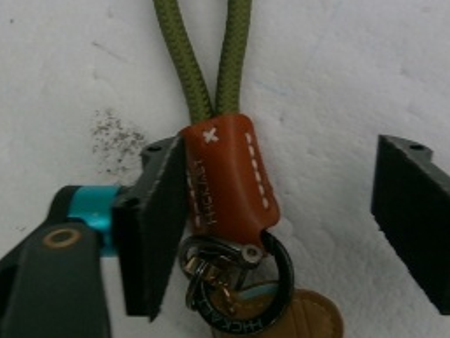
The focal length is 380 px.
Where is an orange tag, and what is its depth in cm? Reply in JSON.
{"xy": [235, 211], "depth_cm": 10.2}
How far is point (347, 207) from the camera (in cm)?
11.4
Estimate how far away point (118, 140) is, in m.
0.122
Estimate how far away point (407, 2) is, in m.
0.121
